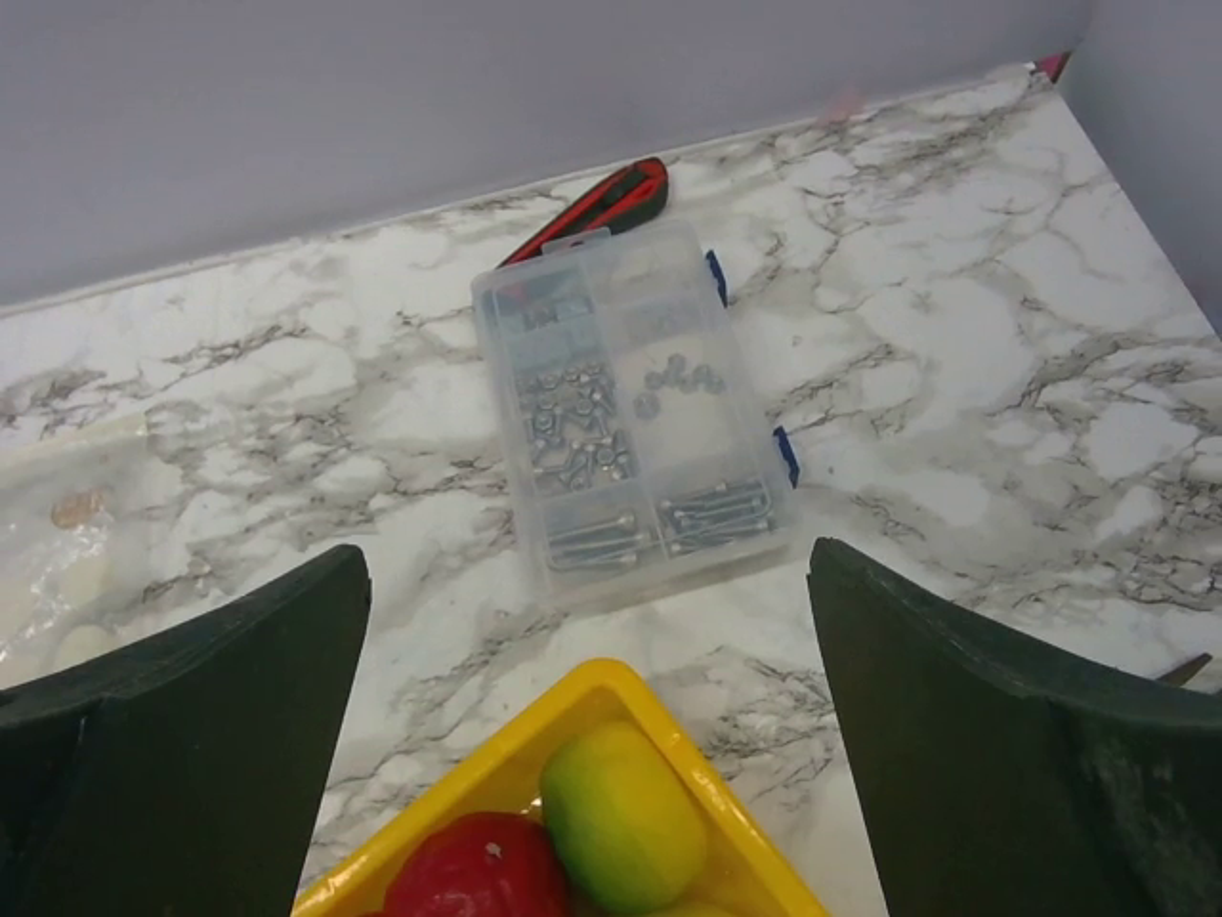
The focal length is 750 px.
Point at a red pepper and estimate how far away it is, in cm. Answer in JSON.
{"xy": [489, 864], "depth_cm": 27.7}
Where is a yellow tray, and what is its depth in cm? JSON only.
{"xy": [749, 877], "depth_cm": 28.9}
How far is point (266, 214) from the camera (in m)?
0.515
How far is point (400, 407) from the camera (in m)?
0.457
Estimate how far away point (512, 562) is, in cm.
40.7
